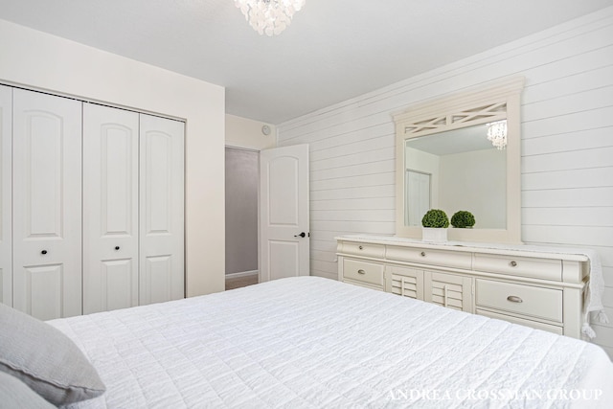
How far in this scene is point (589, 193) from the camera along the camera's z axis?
2.02m

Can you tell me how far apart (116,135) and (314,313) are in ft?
7.66

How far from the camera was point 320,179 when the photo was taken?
3918 millimetres

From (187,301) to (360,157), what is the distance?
2441mm

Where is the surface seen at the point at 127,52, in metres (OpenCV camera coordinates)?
(-1.50, -1.28, 2.53)

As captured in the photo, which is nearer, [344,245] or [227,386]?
[227,386]

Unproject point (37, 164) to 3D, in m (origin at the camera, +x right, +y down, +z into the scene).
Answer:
(-1.99, -0.30, 2.23)

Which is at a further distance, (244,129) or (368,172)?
(244,129)

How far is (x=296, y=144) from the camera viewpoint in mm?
4227

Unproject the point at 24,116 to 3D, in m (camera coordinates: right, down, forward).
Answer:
(-2.06, -0.64, 2.20)

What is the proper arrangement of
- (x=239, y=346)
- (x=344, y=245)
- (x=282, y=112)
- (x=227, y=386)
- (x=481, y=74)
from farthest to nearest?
(x=282, y=112) → (x=344, y=245) → (x=481, y=74) → (x=239, y=346) → (x=227, y=386)

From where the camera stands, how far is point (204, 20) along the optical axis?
82.6 inches

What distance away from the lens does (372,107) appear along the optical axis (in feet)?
10.9

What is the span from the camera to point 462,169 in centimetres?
261

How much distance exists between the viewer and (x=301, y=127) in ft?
13.6

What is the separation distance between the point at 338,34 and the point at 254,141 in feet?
7.55

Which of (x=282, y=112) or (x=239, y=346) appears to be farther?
(x=282, y=112)

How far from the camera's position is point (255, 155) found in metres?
6.04

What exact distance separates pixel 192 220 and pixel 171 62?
146cm

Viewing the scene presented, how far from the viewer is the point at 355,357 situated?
0.98 m

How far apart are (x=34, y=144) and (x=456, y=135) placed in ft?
11.1

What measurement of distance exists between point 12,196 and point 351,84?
2994 millimetres

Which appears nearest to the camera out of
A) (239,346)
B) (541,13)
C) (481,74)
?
(239,346)
